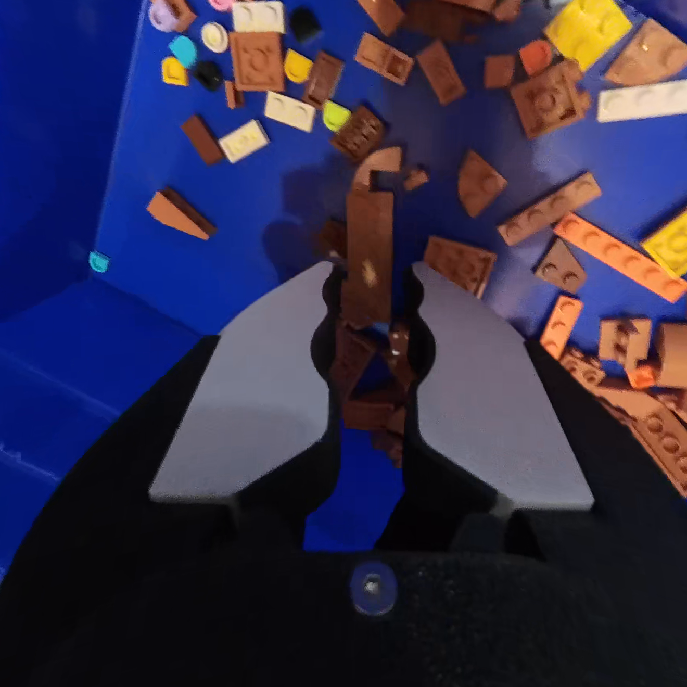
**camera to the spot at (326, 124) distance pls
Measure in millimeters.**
Looks like 131 mm.

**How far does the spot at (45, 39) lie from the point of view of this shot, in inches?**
Its depth is about 4.4 in.

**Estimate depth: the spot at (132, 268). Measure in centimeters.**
It's about 18.7 cm away.

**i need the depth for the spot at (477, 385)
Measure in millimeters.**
The depth is 83 mm.

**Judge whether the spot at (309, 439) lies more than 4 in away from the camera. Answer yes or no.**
no

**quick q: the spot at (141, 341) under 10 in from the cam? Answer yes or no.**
yes

